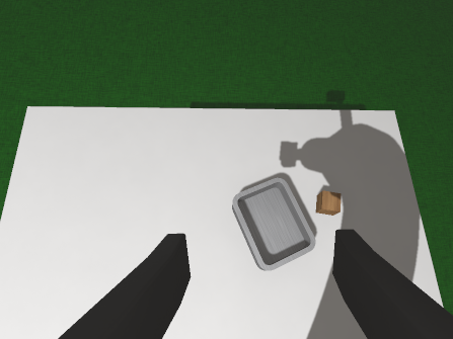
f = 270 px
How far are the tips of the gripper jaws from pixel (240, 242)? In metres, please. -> 0.263
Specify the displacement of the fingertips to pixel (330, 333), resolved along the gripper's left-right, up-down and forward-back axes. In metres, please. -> right 0.095; down 0.232; forward 0.169
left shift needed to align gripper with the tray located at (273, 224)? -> No.
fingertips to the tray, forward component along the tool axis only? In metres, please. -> 0.244
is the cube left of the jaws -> No.
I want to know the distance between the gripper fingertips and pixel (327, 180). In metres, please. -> 0.321
